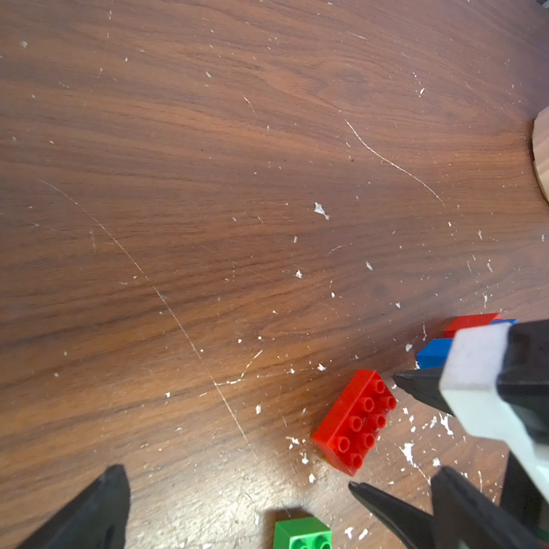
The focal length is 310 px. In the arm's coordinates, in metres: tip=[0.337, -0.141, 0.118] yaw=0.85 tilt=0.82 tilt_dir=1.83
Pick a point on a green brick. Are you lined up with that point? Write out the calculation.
Green brick: pixel (302, 532)
Where the gripper would land if lowered straight down: (190, 412)
Offset right in the picture: about 0.068 m
Offset up in the picture: about -0.070 m
Picture right, in the arm's axes = (cos(yaw), sin(yaw)) = (cos(0.85), sin(0.85)) = (0.660, 0.751)
Picture up, in the arm's axes = (-sin(yaw), cos(yaw)) = (-0.751, 0.660)
Move = offset right * picture right + offset up * picture up = 0.068 * (0.660, 0.751) + (-0.070) * (-0.751, 0.660) = (0.097, 0.005) m
Goal = tip + move = (0.337, -0.141) + (0.097, 0.005) = (0.434, -0.136) m
Distance to move = sqrt(0.097^2 + 0.005^2) = 0.097 m
Lined up (within 0.02 m)? 0.097 >= 0.02, so no
